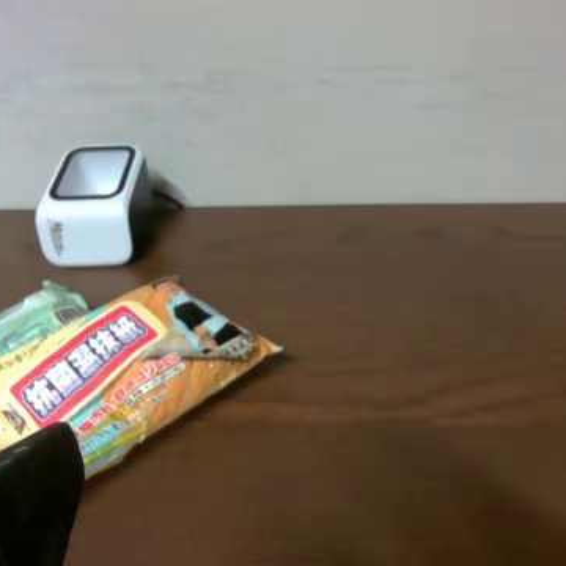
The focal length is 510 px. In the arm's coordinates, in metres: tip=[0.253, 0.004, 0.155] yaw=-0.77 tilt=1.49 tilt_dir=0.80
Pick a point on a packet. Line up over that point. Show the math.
Packet: pixel (139, 359)
Spot straight below the gripper: below the image
Gap right in the image ≈ -0.120 m
Gap up in the image ≈ 0.177 m
Image right, in the arm's axes = (cos(yaw), sin(yaw)) = (cos(-0.77), sin(-0.77)) = (0.718, -0.696)
Image up, in the arm's axes = (-sin(yaw), cos(yaw)) = (0.696, 0.718)
Move = gap right × image right + gap up × image up = -0.120 × (0.718, -0.696) + 0.177 × (0.696, 0.718) = (0.037, 0.211) m
New position = tip + move = (0.253, 0.004) + (0.037, 0.211) = (0.290, 0.215) m
Distance to move = √(0.037² + 0.211²) = 0.214 m
Lined up already (within 0.02 m)? 0.214 ≥ 0.02, so no
